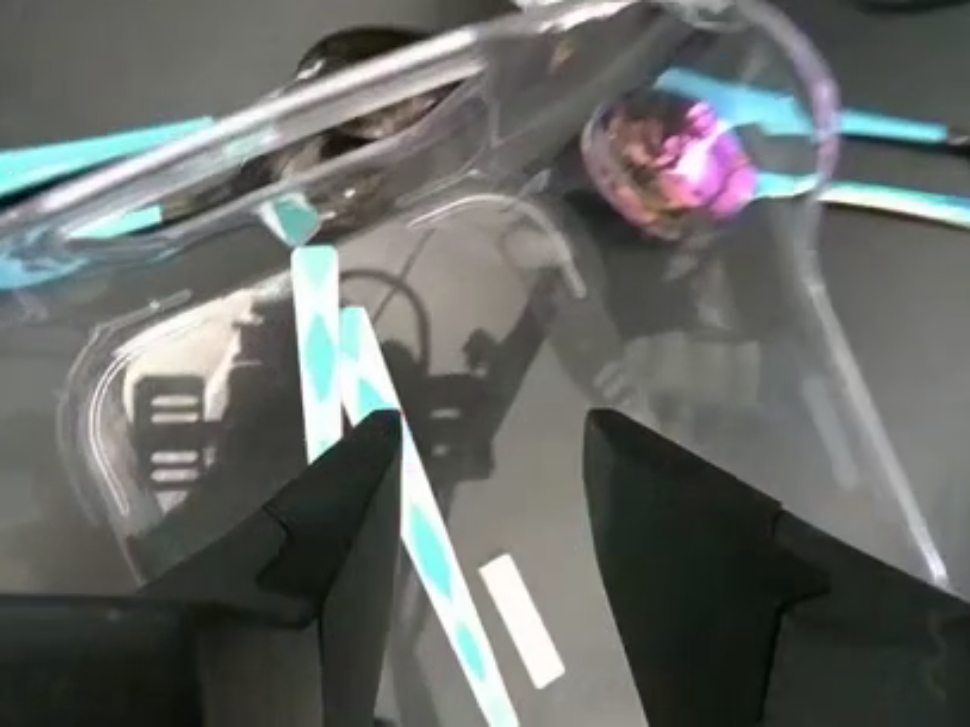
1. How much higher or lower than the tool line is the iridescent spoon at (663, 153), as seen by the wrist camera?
up 22 millimetres
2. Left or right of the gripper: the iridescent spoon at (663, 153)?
right
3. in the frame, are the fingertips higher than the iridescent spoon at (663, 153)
no
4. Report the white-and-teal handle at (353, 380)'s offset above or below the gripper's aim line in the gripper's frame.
down 33 millimetres
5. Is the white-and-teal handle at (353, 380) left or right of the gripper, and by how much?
left 28 millimetres
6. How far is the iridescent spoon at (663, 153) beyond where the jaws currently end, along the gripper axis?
about 117 millimetres
